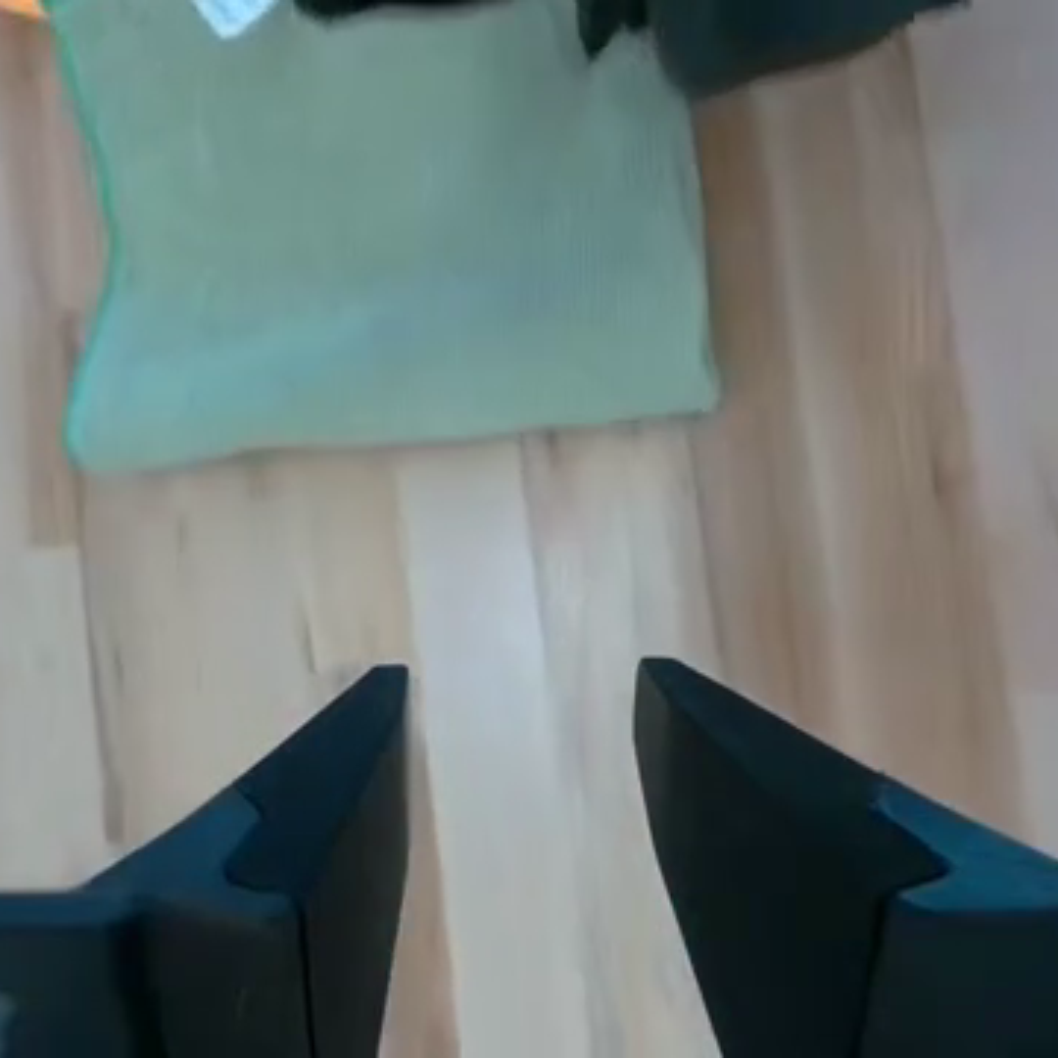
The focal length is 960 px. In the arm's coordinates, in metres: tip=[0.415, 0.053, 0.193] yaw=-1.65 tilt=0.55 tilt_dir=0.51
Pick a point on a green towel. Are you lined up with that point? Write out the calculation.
Green towel: at (404, 195)
Spot straight below the gripper: (674, 660)
Error right in the picture ~ -0.084 m
Error up in the picture ~ 0.160 m
Picture right, in the arm's axes = (cos(yaw), sin(yaw)) = (cos(-1.65), sin(-1.65)) = (-0.079, -0.997)
Picture up, in the arm's axes = (-sin(yaw), cos(yaw)) = (0.997, -0.079)
Move = error right * picture right + error up * picture up = -0.084 * (-0.079, -0.997) + 0.160 * (0.997, -0.079) = (0.166, 0.071) m
Goal = tip + move = (0.415, 0.053) + (0.166, 0.071) = (0.581, 0.124) m
Length of the move = sqrt(0.166**2 + 0.071**2) = 0.181 m
Lined up (within 0.02 m)? 0.181 >= 0.02, so no
